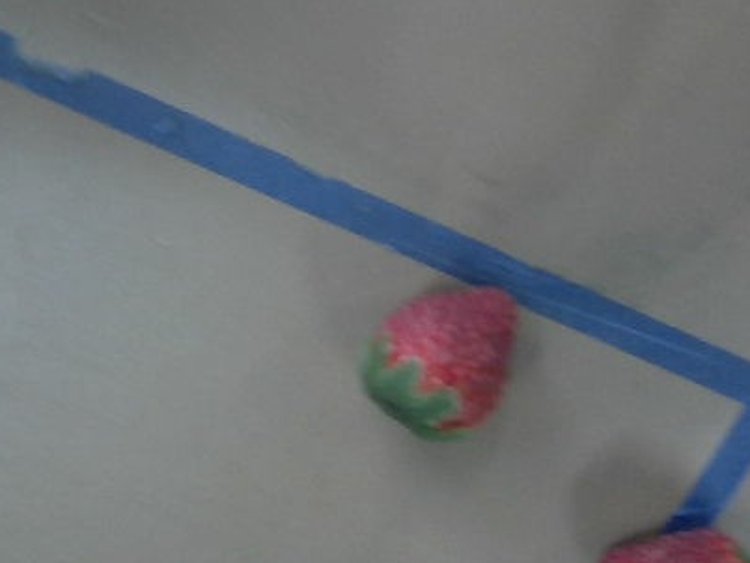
the red strawberry at pixel (435, 362) camera range	6.8 inches
width of the red strawberry at pixel (435, 362)	1.2 inches
